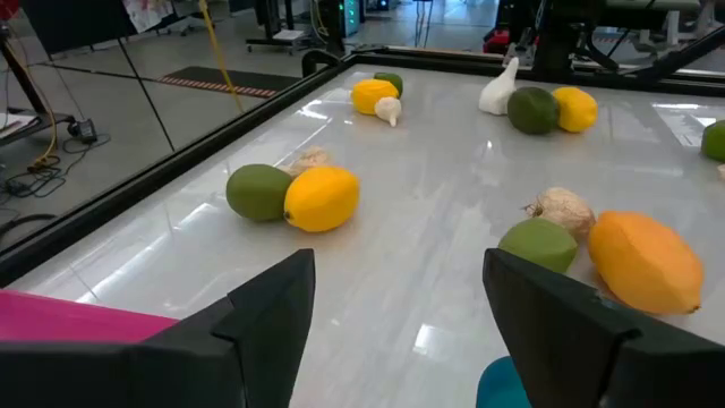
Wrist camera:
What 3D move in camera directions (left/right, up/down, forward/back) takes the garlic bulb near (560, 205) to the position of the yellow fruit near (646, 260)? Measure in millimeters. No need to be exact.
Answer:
21 to the right / 33 down / 59 back
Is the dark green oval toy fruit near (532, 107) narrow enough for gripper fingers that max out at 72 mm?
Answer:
yes
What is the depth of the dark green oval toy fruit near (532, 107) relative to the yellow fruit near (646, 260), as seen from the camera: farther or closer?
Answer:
farther
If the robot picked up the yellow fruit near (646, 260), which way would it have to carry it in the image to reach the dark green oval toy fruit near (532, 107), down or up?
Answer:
up
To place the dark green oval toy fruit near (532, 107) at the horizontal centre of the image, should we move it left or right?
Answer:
left
